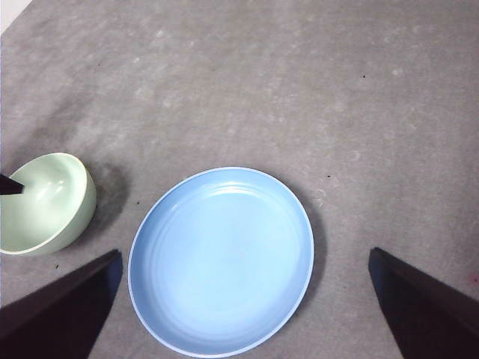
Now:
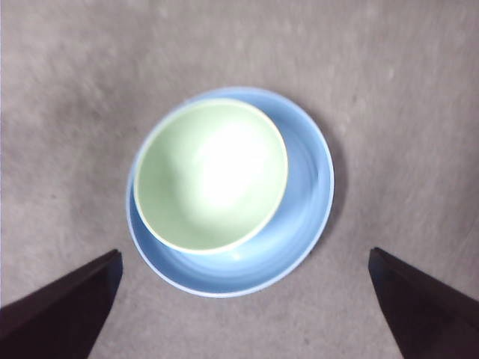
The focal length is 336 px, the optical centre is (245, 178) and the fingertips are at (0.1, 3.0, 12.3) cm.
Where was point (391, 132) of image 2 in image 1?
[360, 204]
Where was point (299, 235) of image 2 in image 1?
[285, 296]
